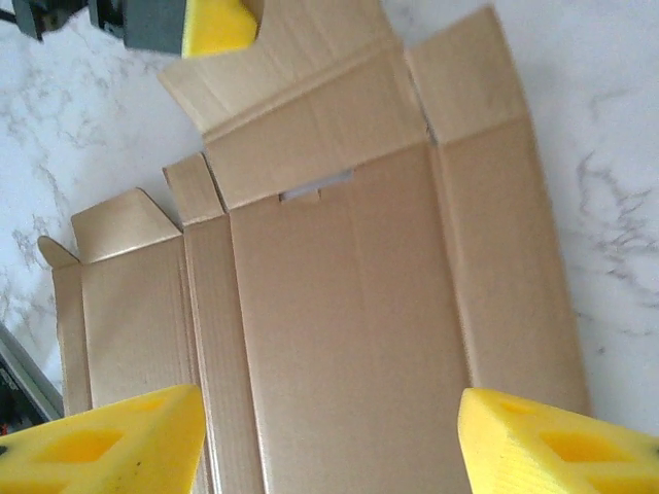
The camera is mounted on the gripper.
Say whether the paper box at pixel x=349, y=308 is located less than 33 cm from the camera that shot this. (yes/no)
Yes.
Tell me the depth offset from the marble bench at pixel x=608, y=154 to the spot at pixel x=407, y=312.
4.8 cm more distance.
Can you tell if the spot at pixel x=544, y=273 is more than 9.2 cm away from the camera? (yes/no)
Yes.
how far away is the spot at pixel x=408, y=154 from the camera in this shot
It's roughly 23.0 cm from the lens.
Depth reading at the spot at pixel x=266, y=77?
24.1 cm from the camera.
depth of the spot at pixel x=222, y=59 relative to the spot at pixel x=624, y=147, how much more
5.9 cm.
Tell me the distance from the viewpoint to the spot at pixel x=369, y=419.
The spot at pixel x=369, y=419 sits about 24.0 cm away.
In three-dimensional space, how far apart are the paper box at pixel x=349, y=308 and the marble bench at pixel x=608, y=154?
My estimate is 15.3 cm.
